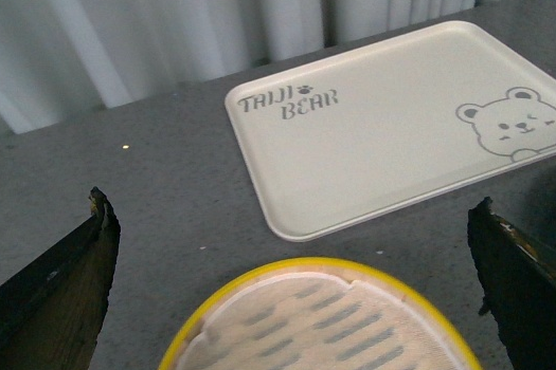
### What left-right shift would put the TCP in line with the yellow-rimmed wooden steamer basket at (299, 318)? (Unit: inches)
right: 1.2 in

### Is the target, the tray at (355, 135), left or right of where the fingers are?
right

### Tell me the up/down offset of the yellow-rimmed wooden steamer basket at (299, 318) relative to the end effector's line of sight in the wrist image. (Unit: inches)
down: 8.7 in

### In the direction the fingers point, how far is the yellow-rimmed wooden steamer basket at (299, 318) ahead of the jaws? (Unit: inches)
about 5.4 in

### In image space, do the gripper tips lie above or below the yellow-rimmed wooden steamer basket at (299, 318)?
above

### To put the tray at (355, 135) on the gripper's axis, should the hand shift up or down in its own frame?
down

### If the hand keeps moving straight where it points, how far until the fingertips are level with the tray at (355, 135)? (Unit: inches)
about 14.4 in

